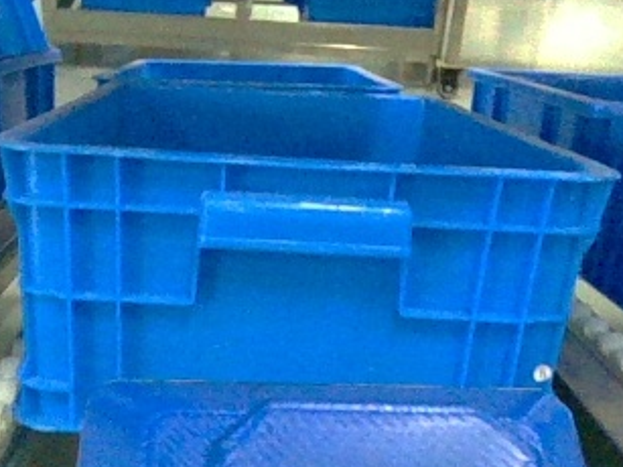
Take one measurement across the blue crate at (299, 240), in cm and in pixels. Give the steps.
True size ≈ 29.3 cm
Endpoints: (24, 262), (598, 217)
Size in the image = √((598 − 24)² + (262 − 217)²) = 576 px
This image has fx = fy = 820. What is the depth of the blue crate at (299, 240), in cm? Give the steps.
Distance from the camera = focal length × true size / size in the image = 820 × 29.3 / 576 = 41.7 cm
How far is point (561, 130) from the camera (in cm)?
86.4
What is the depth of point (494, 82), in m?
1.058
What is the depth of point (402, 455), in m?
0.066
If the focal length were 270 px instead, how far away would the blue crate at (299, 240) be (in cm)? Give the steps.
Distance from the camera = focal length × true size / size in the image = 270 × 29.3 / 576 = 13.7 cm
